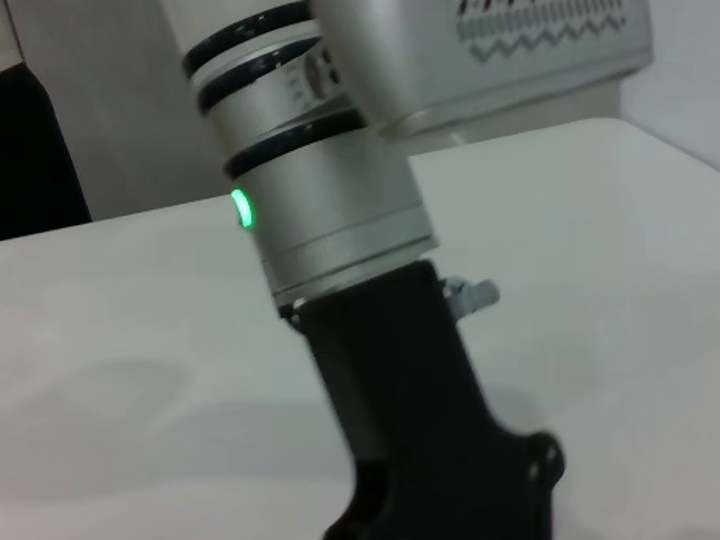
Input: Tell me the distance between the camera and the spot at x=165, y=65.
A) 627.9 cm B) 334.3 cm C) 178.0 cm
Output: C)
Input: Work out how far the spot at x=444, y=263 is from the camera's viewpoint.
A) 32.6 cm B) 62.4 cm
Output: B)
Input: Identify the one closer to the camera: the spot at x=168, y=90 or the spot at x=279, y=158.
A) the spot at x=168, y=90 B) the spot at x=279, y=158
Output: B)
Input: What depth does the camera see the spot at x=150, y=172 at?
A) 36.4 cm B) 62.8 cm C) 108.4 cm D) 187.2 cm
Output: D)
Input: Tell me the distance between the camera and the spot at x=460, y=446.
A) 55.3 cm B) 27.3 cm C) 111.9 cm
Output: B)
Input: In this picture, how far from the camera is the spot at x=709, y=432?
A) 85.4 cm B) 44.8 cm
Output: B)
